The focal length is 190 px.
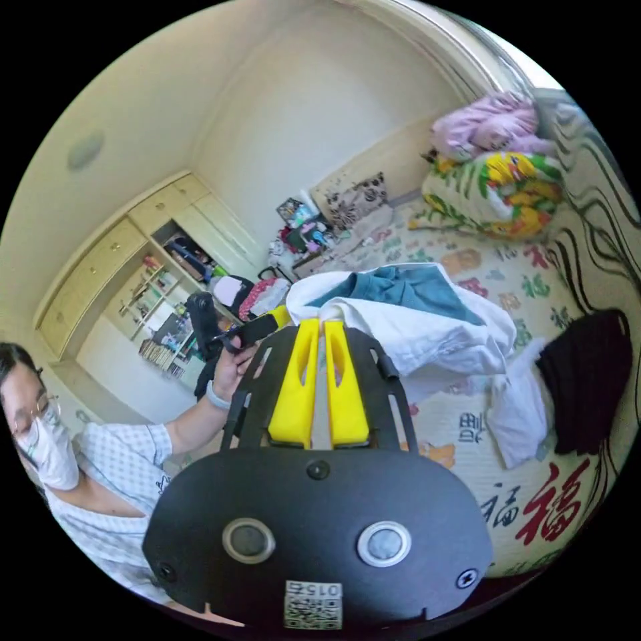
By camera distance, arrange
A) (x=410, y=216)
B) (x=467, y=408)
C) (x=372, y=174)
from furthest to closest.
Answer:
(x=372, y=174) → (x=410, y=216) → (x=467, y=408)

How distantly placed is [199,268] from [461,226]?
2829 mm

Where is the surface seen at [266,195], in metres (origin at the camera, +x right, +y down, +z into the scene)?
(-0.745, -1.760, 2.133)

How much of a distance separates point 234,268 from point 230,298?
33.02 inches

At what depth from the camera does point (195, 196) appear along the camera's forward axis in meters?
2.072

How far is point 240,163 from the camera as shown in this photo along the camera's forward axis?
5.888 ft

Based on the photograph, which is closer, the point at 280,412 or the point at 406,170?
the point at 280,412

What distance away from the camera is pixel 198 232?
2.137m

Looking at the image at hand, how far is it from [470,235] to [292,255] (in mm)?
2023

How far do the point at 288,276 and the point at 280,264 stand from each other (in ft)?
0.615

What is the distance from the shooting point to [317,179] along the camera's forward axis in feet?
5.740

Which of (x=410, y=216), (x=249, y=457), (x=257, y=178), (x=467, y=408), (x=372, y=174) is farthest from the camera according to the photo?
(x=257, y=178)

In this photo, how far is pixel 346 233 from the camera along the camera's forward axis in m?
1.605

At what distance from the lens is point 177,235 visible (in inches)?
83.97

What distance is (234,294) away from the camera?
1952 mm

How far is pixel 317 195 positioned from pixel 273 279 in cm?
106.5

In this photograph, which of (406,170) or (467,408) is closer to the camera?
(467,408)

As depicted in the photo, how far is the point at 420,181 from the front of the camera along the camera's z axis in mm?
1264

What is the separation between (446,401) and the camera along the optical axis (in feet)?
1.190

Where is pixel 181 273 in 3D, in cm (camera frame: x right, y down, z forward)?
(-185.9, -69.2, 204.4)

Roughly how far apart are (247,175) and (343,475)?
9.740ft

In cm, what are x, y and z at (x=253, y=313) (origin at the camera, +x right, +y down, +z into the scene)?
(-65.3, -11.6, 172.5)
